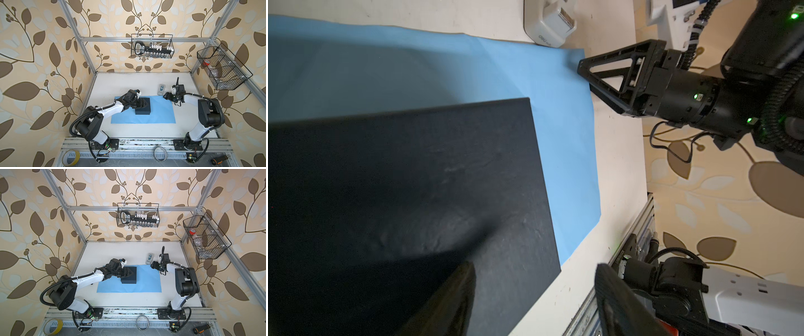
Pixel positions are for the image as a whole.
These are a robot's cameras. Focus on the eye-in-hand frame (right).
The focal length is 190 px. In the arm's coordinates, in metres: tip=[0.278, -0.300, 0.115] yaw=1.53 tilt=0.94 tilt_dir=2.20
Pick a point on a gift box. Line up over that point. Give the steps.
Gift box: pixel (413, 188)
Going straight down, the gripper lands at: (507, 259)
Gap right in the image ≈ -0.049 m
Gap up in the image ≈ 0.041 m
Image right, in the arm's axes = (cos(yaw), sin(yaw)) = (cos(1.53), sin(1.53)) = (0.041, 0.999)
Image up, in the arm's axes = (-sin(yaw), cos(yaw)) = (-0.999, 0.041)
Move = gap right × image right + gap up × image up = -0.049 × (0.041, 0.999) + 0.041 × (-0.999, 0.041) = (-0.043, -0.047) m
Goal = tip + move = (0.278, -0.300) + (-0.043, -0.047) = (0.235, -0.347) m
Distance to move = √((-0.043)² + (-0.047)²) = 0.064 m
Lined up before moving (within 0.02 m)? 0.064 ≥ 0.02, so no
